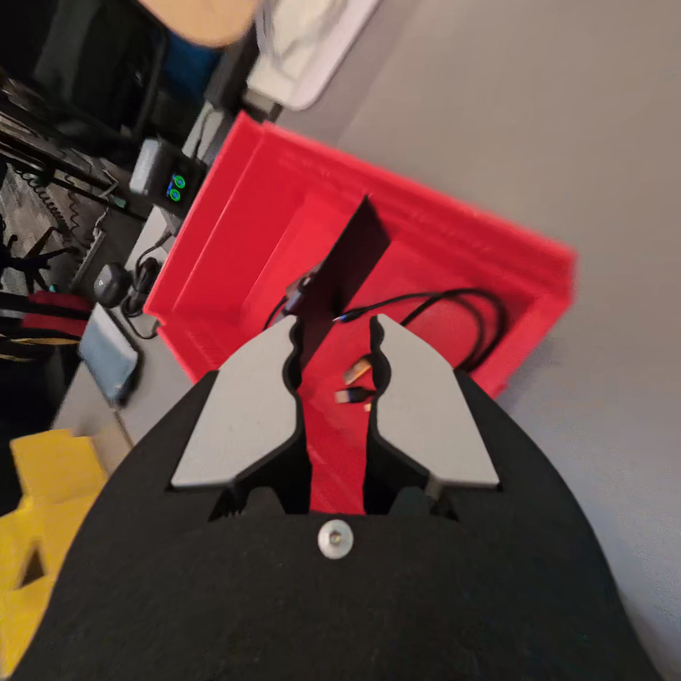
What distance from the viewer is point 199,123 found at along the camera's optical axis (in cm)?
46.4

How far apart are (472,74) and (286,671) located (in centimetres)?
38.9

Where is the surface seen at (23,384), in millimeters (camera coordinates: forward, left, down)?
(782, 867, 120)

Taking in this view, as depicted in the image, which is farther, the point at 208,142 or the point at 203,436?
the point at 208,142

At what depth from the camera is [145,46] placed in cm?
107.0

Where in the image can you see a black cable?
(460, 294)

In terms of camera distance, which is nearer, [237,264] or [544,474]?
[544,474]

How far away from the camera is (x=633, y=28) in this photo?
211mm

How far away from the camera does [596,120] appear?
215 mm

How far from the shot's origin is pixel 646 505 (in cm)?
18.1

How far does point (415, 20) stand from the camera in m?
0.299

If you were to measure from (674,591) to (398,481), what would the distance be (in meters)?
0.242

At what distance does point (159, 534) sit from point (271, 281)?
0.317m

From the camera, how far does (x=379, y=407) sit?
0.260 ft

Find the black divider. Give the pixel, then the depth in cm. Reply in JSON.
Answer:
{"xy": [353, 258], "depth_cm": 24.8}

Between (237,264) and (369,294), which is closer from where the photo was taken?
(369,294)

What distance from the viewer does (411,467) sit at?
0.212ft

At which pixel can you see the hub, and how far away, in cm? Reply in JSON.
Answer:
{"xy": [296, 298], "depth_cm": 22.9}

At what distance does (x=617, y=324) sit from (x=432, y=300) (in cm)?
12.5

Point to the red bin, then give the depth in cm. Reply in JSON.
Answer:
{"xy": [460, 236], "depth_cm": 17.8}

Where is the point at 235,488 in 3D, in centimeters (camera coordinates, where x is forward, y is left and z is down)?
(6.1, 2.3, 3.2)
